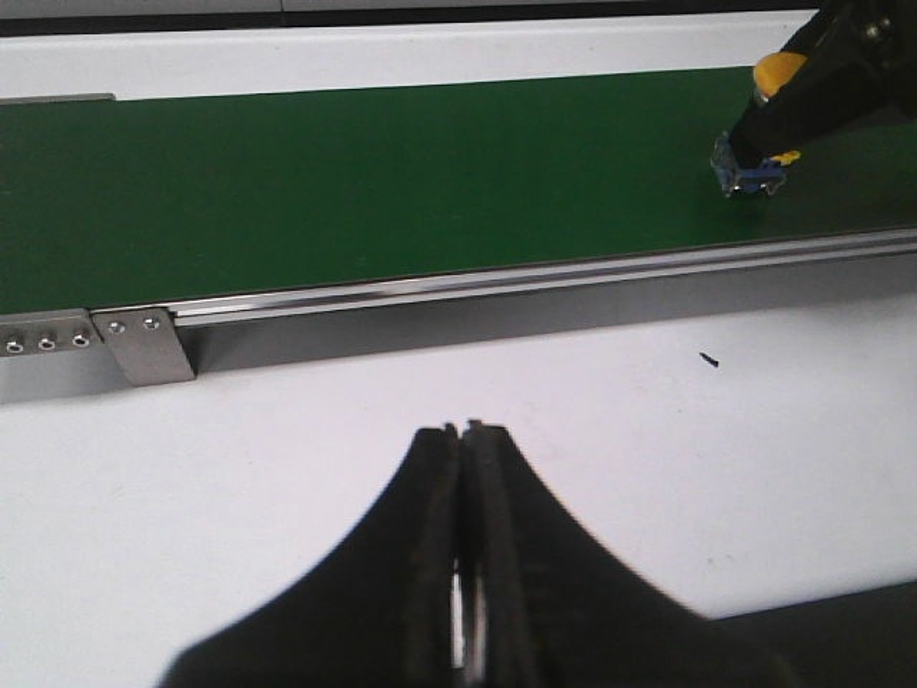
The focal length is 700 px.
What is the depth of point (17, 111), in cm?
40.2
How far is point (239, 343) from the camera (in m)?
0.408
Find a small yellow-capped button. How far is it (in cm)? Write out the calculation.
Location: (778, 68)
Endpoints: (758, 86), (791, 53)
Size in the image = √((791 − 758)² + (86 − 53)²) = 47 px
True size ≈ 2.3 cm
Depth = focal length × true size / size in the image = 700 × 2.3 / 47 = 34.3 cm
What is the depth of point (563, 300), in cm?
44.7
